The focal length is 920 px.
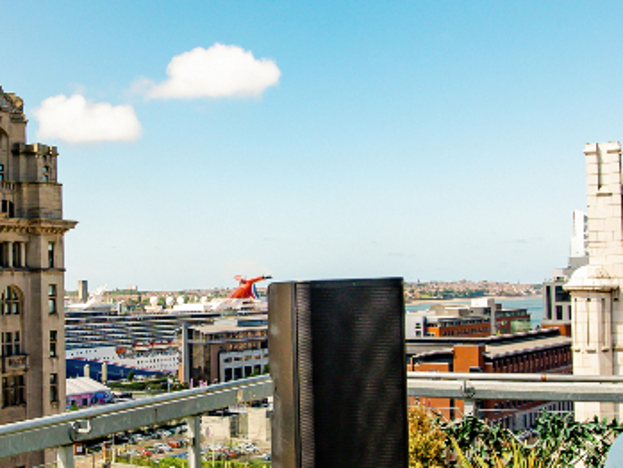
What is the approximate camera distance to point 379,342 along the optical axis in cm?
306

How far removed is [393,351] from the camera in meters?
3.10

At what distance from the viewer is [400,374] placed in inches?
122

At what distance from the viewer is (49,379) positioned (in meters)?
42.0

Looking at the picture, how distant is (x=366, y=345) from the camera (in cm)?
304

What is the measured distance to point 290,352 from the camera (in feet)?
9.66

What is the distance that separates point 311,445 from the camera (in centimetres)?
291

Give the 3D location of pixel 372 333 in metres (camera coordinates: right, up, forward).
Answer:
(0.19, -0.33, 3.07)

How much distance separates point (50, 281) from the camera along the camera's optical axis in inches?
1666

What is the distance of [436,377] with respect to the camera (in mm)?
5470
